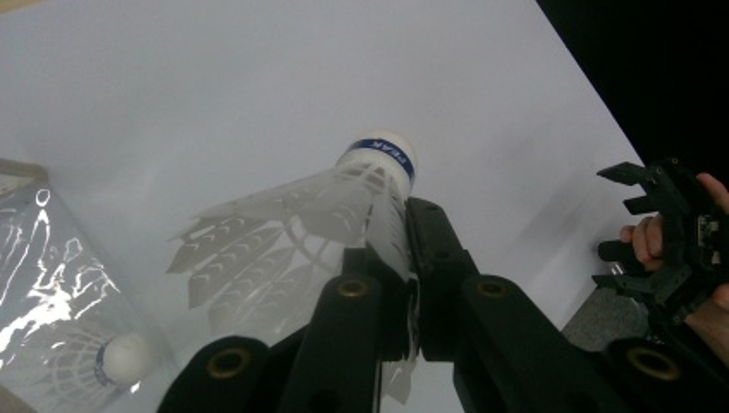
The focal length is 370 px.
Estimate depth: the spot at 177,47.
Answer:
0.311 m
How far is the spot at 141,98 from me, looking through this camera?
Answer:
0.294 m
Looking at this photo, what's the depth of the spot at 128,150?
Answer:
0.285 m
